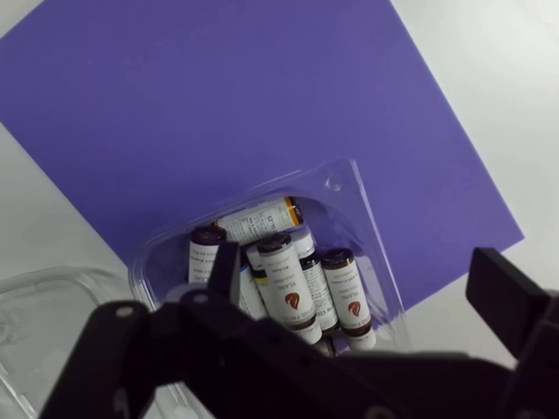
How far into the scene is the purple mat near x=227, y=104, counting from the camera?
The camera is 0.293 meters from the purple mat near x=227, y=104.

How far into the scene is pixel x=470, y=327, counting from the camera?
The camera is 0.346 meters from pixel x=470, y=327.

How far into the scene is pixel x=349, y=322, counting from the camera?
The camera is 0.317 meters from pixel x=349, y=322.

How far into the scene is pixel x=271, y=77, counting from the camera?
The camera is 0.288 meters from pixel x=271, y=77.

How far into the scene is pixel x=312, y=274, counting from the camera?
The camera is 0.306 meters from pixel x=312, y=274.

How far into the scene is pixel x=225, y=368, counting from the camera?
The camera is 0.097 meters from pixel x=225, y=368.

